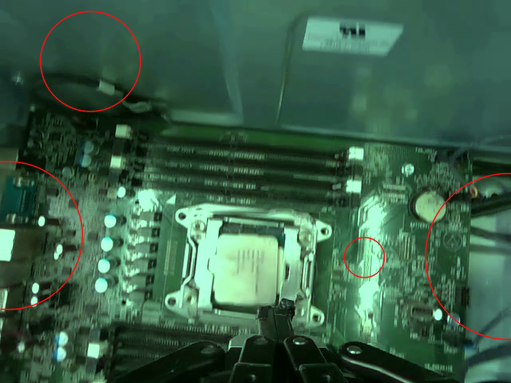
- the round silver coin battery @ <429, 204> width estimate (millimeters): 21
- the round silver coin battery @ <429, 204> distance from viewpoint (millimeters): 204
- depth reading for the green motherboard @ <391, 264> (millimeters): 207
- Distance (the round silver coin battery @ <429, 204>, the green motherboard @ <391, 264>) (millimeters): 46
